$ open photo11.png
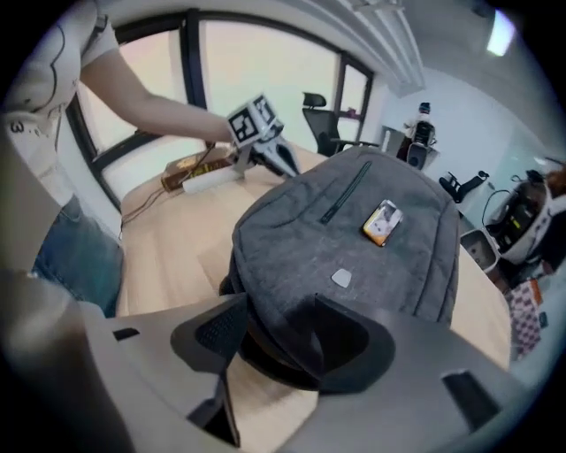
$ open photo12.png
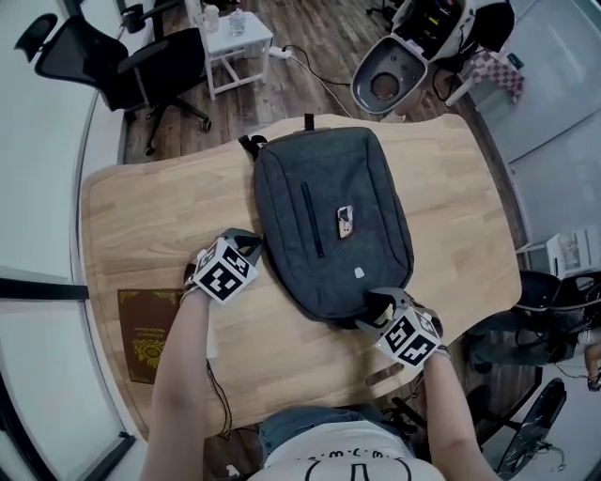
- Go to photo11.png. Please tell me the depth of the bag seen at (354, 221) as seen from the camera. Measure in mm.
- 189 mm
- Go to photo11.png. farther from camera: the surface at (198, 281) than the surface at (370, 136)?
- no
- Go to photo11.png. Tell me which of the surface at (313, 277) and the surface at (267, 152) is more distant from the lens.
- the surface at (267, 152)
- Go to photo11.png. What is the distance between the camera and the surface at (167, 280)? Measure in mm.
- 158 mm
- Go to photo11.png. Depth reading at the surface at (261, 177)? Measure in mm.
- 343 mm
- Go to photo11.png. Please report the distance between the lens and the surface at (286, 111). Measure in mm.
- 1085 mm
